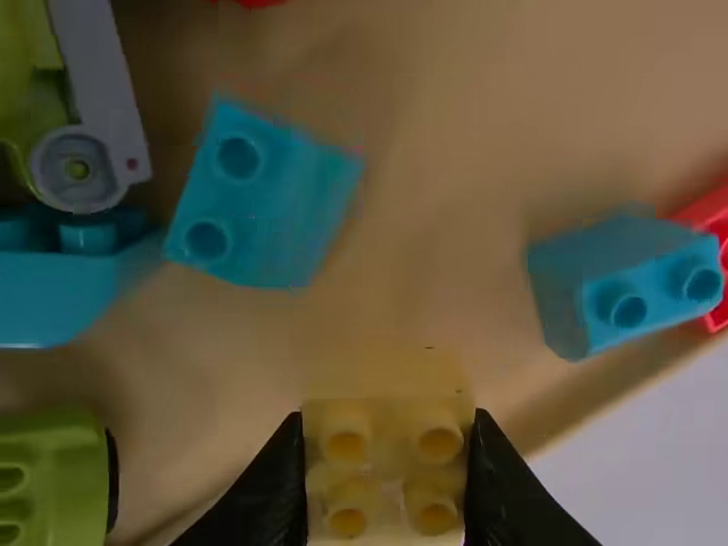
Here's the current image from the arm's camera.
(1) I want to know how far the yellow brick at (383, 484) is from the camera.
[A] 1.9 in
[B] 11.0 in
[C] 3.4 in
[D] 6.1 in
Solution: [C] 3.4 in
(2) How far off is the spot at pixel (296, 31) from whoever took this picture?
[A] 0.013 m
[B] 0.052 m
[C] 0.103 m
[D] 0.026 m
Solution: [C] 0.103 m
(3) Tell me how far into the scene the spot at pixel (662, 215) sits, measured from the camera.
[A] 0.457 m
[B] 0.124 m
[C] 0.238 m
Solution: [B] 0.124 m
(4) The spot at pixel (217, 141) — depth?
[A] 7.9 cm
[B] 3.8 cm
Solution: [A] 7.9 cm
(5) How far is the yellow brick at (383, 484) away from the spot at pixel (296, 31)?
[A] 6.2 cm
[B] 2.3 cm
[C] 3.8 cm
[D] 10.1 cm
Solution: [D] 10.1 cm
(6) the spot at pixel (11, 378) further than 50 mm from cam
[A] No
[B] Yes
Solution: [B] Yes
